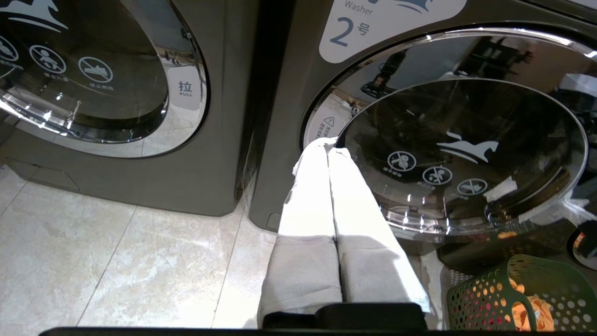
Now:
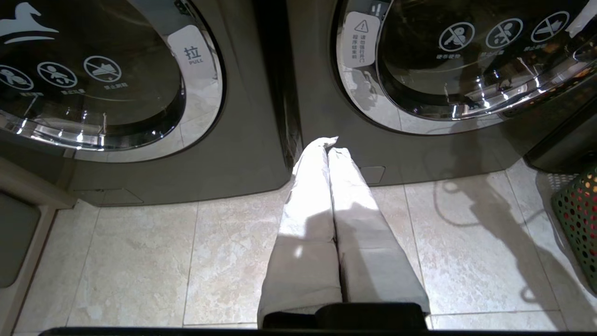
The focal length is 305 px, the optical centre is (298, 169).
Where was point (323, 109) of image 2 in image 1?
[283, 165]
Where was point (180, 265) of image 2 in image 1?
[95, 265]
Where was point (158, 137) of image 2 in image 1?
[125, 140]
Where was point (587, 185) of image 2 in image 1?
[474, 288]
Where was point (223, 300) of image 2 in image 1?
[128, 312]
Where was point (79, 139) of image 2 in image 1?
[45, 117]
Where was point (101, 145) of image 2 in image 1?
[66, 129]
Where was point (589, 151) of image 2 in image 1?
[482, 261]
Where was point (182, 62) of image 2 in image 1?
[173, 90]
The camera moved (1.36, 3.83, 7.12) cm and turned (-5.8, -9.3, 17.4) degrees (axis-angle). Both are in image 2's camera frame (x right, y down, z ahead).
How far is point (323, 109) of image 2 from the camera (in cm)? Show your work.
Match in image 1: (283, 165)
Lens distortion: small
Corrected for the turn = (283, 165) rotated by (5.8, 9.3, -17.4) degrees = (327, 131)
Parallax in y = 131 - 109 = 22 px
Pixels from centre = 131 - 169 = -38 px
Depth = (focal length * move down - pixels from centre * move ahead) / parallax = (305 * 3.83 - (-38) * 7.12) / 22 = (1168.15 - (-270.56)) / 22 = 1438.71 / 22 = 65.4 cm
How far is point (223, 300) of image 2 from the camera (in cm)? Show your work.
Match in image 1: (128, 312)
Lens distortion: small
Corrected for the turn = (128, 312) rotated by (5.8, 9.3, -17.4) degrees = (233, 301)
Parallax in x = 233 - 223 = 10 px
Pixels from centre = 233 - 298 = -65 px
Depth = (focal length * move right - pixels from centre * move ahead) / parallax = (305 * 1.36 - (-65) * 7.12) / 10 = (414.8 - (-462.8)) / 10 = 877.6 / 10 = 87.8 cm
